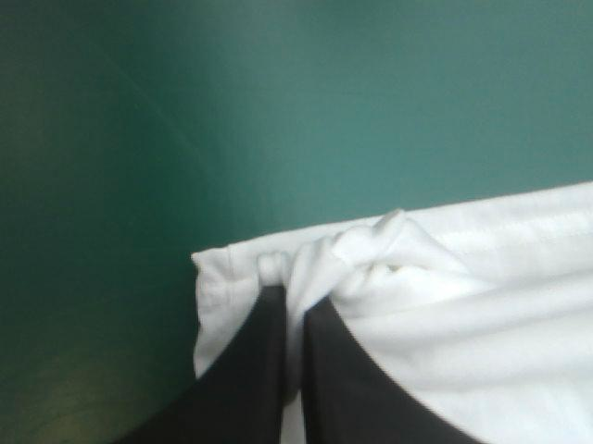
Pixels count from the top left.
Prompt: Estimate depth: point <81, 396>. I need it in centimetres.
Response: 16.1

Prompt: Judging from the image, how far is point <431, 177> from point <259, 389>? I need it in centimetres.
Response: 13.2

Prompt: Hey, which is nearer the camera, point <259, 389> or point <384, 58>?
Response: point <259, 389>

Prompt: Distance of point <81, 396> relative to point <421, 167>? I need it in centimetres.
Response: 15.1

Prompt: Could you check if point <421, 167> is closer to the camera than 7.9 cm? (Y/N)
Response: N

